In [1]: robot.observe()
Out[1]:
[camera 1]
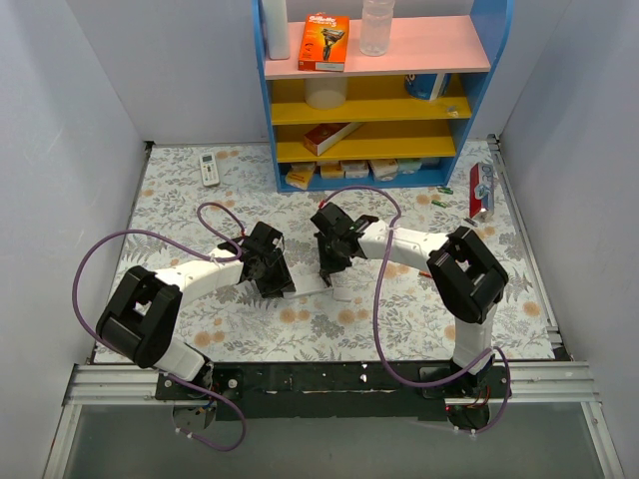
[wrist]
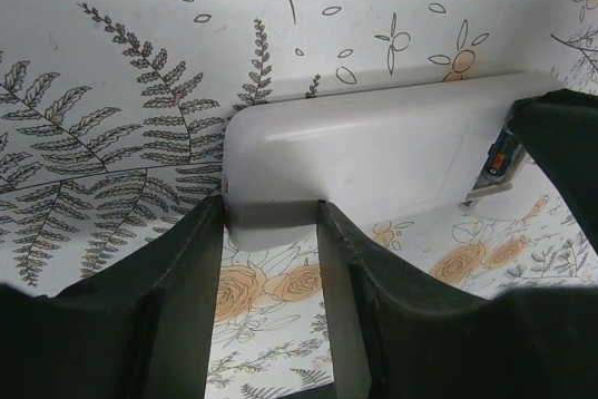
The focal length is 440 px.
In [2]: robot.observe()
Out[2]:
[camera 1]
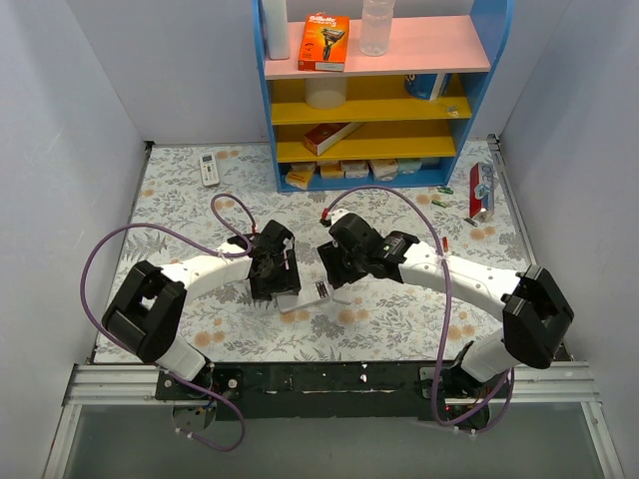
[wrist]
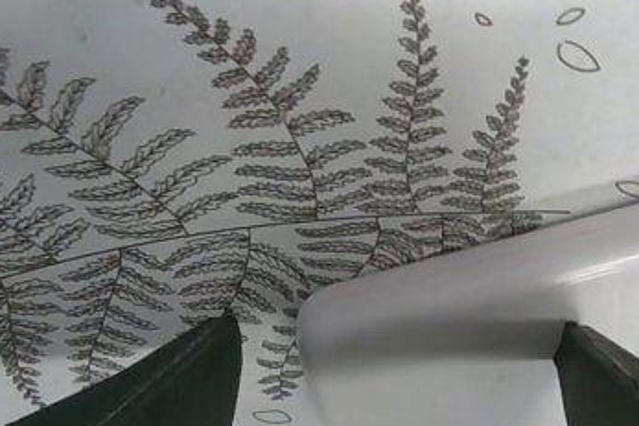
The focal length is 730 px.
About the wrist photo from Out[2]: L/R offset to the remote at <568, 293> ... right 34 millimeters
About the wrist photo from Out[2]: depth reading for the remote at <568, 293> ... 143 millimeters
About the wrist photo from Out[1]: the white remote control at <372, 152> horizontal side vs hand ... right
